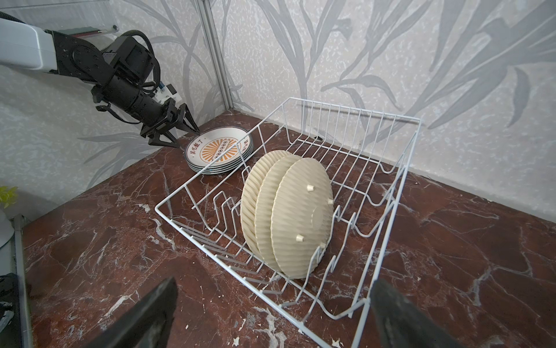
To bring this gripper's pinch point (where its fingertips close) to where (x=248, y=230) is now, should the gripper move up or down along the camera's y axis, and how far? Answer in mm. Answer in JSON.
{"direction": "down", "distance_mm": 24}

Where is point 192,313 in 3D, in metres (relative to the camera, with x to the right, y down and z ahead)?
(-0.130, 0.210, 0.319)

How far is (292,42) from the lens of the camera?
55.1cm

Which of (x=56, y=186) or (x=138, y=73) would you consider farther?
(x=56, y=186)

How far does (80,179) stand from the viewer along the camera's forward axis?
1.992ft

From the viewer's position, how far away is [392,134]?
0.50 m

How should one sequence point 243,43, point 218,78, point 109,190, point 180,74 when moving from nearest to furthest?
point 109,190
point 243,43
point 180,74
point 218,78

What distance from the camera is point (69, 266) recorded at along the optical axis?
1.332 ft

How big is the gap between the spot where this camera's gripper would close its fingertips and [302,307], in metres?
0.26

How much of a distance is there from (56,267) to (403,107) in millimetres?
830

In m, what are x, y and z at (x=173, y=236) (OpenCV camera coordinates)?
(-0.215, 0.124, 0.428)

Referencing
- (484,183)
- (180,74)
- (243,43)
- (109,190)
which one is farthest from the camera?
(180,74)

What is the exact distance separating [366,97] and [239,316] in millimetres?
527

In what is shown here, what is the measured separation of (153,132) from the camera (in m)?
0.47

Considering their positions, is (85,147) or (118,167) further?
(118,167)

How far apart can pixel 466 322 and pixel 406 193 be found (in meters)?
0.23

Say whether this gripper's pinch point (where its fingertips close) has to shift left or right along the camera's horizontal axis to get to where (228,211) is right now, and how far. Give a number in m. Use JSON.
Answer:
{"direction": "left", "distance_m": 0.103}

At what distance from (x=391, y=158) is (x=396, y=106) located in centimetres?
13.0

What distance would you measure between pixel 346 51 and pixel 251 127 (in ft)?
1.21

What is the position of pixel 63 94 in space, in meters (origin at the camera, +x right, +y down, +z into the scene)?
(-0.560, -0.202, 0.525)

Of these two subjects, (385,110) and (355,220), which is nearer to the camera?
(355,220)

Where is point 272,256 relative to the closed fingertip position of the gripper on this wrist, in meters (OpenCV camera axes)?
(0.000, 0.056, 0.180)

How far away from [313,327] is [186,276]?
0.23 metres

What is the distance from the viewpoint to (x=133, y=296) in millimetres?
348

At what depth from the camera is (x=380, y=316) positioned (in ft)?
0.28

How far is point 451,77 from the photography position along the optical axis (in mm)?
380

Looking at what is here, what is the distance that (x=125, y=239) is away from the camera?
0.43 meters
